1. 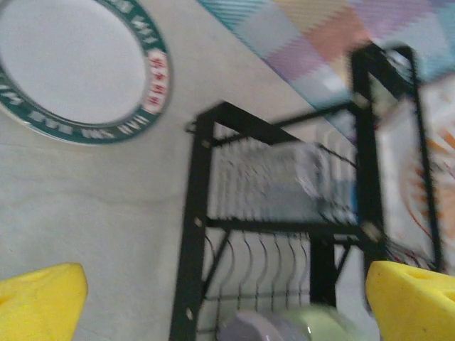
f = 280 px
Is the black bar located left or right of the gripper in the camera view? right
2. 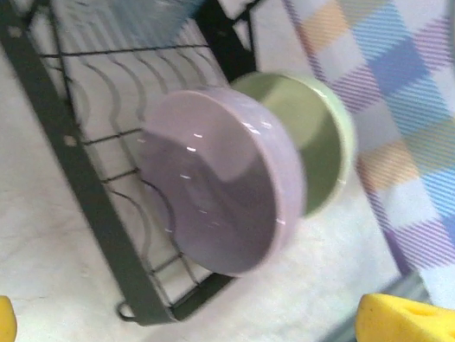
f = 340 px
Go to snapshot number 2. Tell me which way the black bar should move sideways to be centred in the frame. right
